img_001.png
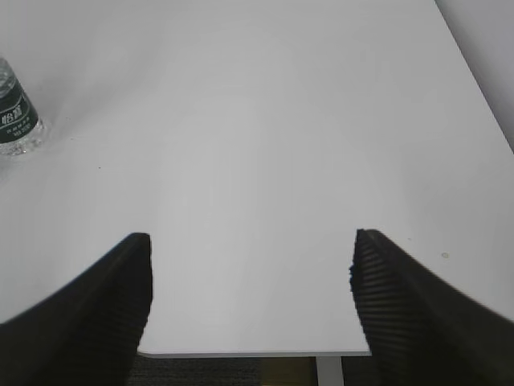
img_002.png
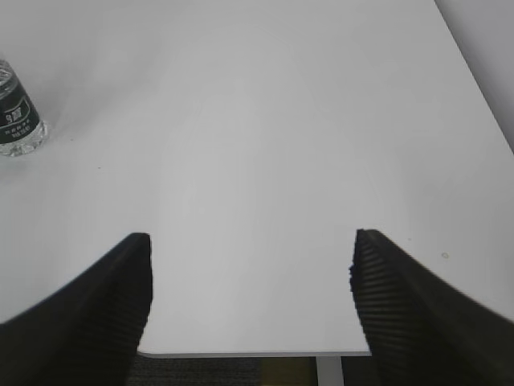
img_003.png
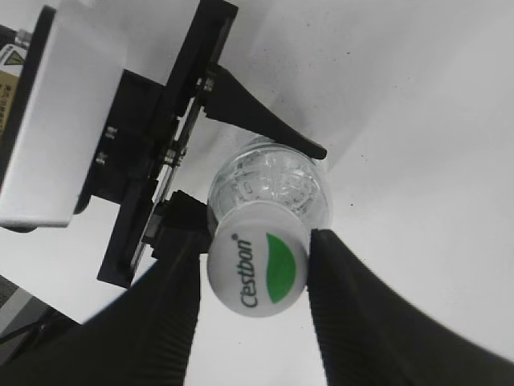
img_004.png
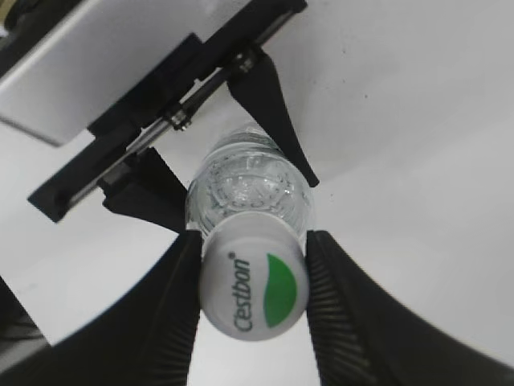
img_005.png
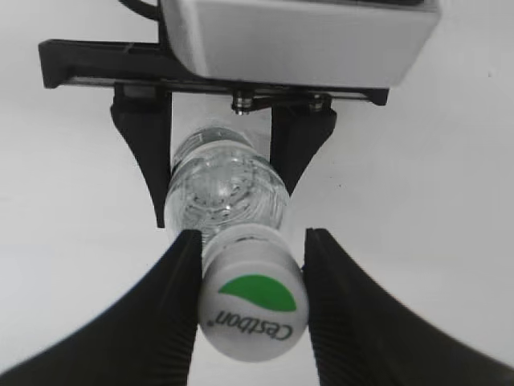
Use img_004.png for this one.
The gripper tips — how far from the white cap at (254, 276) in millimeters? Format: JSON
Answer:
{"result_mm": 19}
